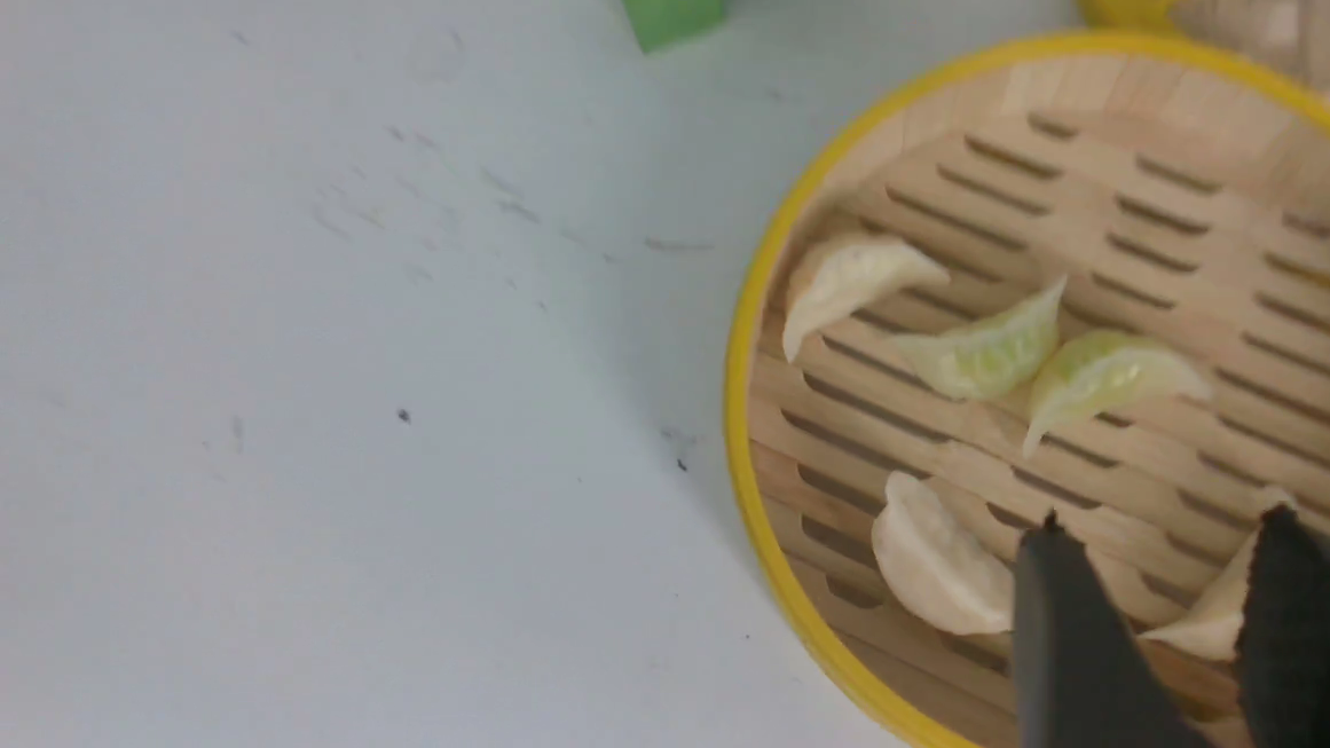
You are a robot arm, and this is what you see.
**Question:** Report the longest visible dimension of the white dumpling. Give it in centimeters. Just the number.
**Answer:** 4.9

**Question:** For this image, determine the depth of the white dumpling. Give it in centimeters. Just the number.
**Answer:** 31.3

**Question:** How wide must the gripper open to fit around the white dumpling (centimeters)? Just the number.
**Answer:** 3.1

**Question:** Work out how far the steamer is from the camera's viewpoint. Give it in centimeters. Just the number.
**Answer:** 33.6

